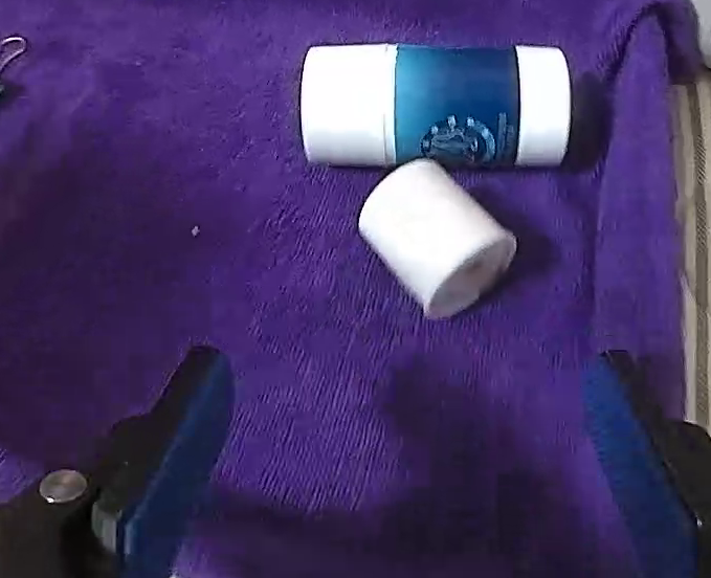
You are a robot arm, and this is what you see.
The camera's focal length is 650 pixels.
Work out how far the small white cylinder near (439,252) is from the camera's viewpoint. A rough figure will do. Don't use digits.
fifteen centimetres
Quick check: how far is the spot at (517,432) from the white-and-blue bottle near (439,106)? A rough figure will do. Don't use digits.
nine centimetres
What's the distance to the white-and-blue bottle near (439,106) from the camera position? A rough figure will do. Don't use digits.
seventeen centimetres
Depth reading at the spot at (302,400)? A rough figure will do. Don't use digits.
seventeen centimetres
